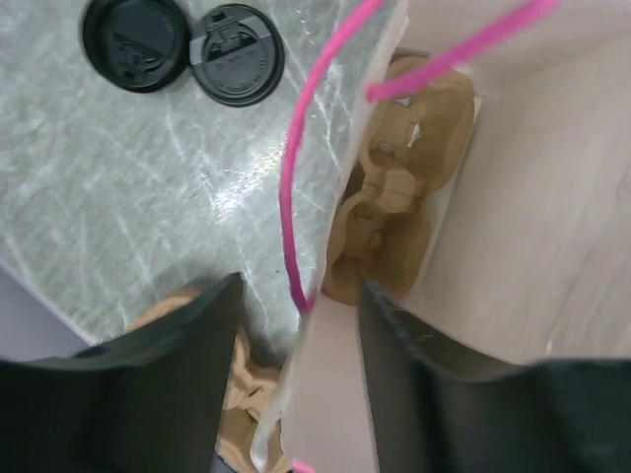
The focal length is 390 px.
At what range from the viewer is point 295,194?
15.32 inches

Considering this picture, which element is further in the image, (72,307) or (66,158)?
(72,307)

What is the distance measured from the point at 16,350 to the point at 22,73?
0.923ft

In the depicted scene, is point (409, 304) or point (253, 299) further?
point (253, 299)

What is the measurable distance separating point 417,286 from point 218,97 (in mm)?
264

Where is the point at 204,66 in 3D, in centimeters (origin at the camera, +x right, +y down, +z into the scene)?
(-10.1, -15.9, 35.3)

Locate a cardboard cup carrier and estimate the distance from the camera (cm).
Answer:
[390, 208], 33.4 cm

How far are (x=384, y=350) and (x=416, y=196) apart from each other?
0.275m

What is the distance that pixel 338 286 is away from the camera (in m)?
0.364

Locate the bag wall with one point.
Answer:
(315, 394)

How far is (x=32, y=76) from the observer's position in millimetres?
376

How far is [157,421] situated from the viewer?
0.226ft

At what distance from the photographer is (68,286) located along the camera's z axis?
422 millimetres

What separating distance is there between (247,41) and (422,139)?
0.595ft

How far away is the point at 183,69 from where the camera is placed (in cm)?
35.8

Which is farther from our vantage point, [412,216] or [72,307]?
[72,307]

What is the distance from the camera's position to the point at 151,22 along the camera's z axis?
0.344 m

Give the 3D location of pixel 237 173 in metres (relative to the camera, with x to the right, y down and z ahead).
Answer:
(-0.077, -0.065, 0.387)

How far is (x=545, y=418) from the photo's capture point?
0.107 feet
